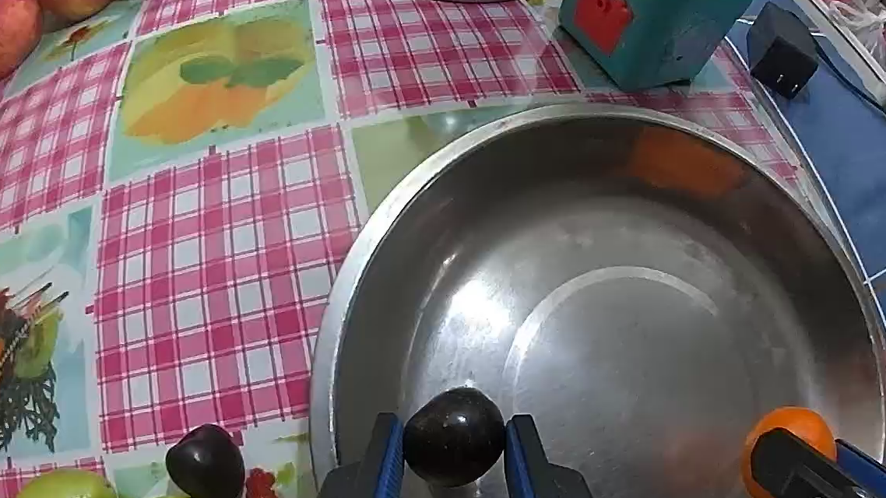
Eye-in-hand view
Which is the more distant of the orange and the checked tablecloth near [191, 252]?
the checked tablecloth
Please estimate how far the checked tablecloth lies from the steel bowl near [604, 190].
17.5 centimetres
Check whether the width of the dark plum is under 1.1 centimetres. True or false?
false
